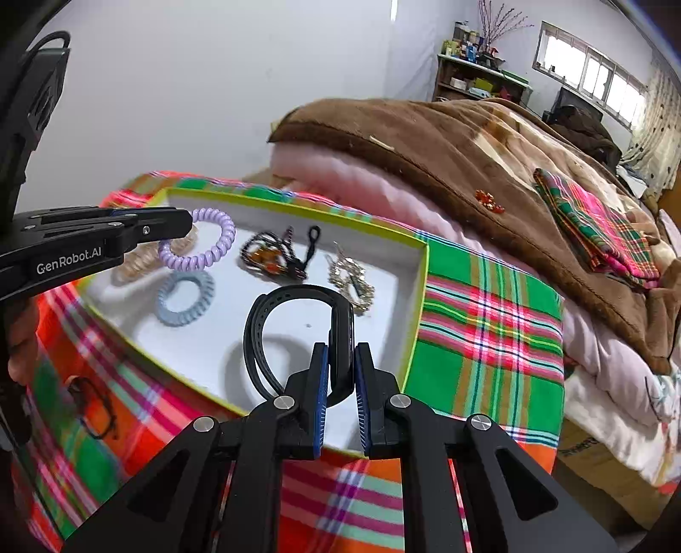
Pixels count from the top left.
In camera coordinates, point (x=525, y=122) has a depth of 78 centimetres.
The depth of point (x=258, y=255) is 20 centimetres.
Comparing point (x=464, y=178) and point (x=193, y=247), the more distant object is point (x=464, y=178).
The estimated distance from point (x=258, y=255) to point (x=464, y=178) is 34 centimetres.
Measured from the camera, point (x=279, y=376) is 15 centimetres away.
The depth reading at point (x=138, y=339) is 16 centimetres.
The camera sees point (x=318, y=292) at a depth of 14 centimetres.
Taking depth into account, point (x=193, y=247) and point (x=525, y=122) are 132 centimetres apart.
